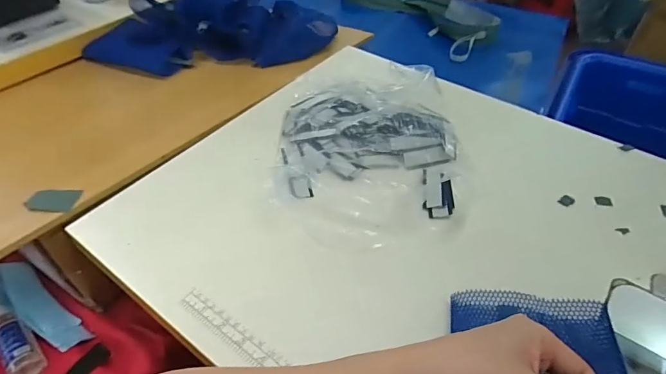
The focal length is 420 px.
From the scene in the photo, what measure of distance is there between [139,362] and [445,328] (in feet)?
1.20

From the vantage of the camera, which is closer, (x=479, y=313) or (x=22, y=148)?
(x=479, y=313)

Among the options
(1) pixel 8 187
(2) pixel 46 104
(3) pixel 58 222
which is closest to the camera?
(3) pixel 58 222

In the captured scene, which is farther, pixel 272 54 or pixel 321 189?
pixel 272 54

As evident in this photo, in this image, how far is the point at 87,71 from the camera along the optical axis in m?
0.73

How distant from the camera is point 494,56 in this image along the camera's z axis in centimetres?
82.1

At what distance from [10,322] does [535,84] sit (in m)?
0.90

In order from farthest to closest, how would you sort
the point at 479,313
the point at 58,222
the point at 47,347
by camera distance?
the point at 47,347 → the point at 58,222 → the point at 479,313

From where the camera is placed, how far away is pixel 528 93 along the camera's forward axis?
0.76 metres

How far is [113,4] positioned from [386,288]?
0.85 m

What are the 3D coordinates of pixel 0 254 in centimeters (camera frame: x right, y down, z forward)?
(-34.7, 7.0, 44.1)

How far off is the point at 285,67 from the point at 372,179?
1.047ft

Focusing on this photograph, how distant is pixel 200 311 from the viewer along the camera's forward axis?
0.40 metres

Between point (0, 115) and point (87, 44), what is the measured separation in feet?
0.64

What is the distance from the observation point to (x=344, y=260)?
44.8 cm

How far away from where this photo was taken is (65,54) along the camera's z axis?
752mm

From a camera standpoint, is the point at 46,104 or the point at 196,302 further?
the point at 46,104

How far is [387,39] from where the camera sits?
952mm

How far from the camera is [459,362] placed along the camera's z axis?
0.25 m

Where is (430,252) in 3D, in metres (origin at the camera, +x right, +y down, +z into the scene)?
(0.098, 0.066, 0.426)

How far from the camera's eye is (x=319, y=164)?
20.24 inches

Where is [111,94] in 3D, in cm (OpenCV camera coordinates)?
(-37.3, -15.7, 71.1)

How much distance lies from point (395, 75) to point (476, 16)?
1.443 ft
